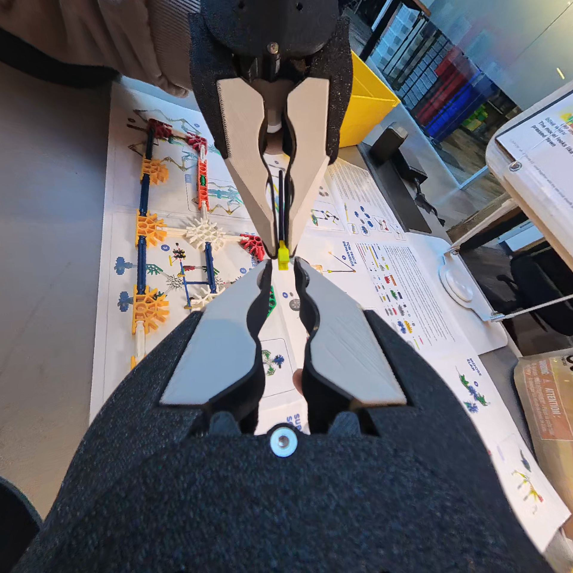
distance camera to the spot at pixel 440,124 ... 3.96 m
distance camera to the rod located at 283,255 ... 0.15 m
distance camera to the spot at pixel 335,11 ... 0.13 m
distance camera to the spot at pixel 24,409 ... 0.13 m
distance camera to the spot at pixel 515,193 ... 0.32 m
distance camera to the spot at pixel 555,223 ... 0.28 m
